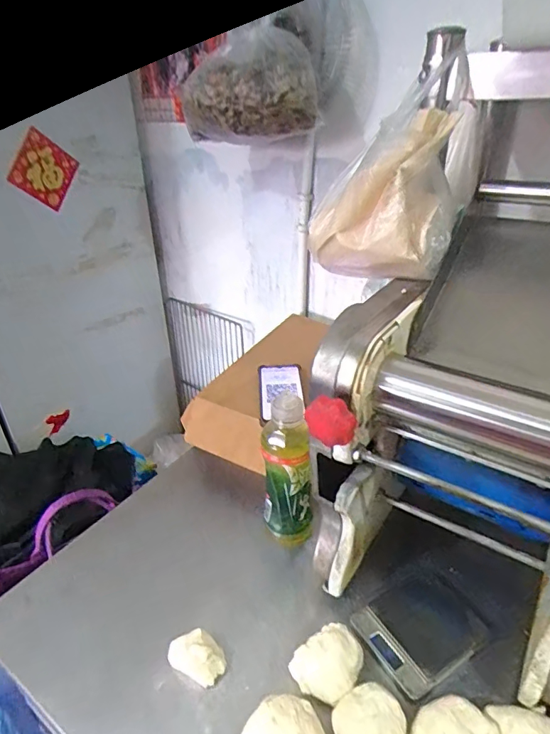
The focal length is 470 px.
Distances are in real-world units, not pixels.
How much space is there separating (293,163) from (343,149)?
0.106 m

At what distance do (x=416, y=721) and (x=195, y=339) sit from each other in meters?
1.081

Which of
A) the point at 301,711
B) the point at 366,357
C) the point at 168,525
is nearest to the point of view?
the point at 366,357

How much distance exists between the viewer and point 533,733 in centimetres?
43.0

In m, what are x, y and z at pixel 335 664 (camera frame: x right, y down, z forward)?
(0.063, 0.313, 0.496)

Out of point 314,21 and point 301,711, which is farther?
point 314,21

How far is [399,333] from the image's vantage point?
448 mm

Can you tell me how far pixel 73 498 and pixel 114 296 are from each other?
534mm

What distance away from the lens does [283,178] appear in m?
1.046

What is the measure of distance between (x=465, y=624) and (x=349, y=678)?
0.501 ft

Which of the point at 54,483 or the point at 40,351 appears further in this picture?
the point at 40,351

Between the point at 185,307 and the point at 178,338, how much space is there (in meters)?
0.111

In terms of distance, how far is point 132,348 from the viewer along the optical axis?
1.297 m

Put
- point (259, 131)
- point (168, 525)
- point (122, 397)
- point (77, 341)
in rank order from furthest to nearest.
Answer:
point (122, 397), point (77, 341), point (259, 131), point (168, 525)

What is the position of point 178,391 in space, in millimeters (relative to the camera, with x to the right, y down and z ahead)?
(-311, 79, 1521)

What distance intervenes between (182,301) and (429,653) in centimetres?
104.9

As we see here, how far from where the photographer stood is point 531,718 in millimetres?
443

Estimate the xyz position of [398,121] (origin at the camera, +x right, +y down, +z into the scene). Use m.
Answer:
(0.135, -0.268, 0.515)

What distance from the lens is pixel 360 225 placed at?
51.3cm

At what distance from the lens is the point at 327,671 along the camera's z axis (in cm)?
49.3

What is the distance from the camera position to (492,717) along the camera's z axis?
1.480ft

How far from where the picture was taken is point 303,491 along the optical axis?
635 millimetres

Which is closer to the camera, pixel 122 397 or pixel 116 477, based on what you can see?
pixel 116 477
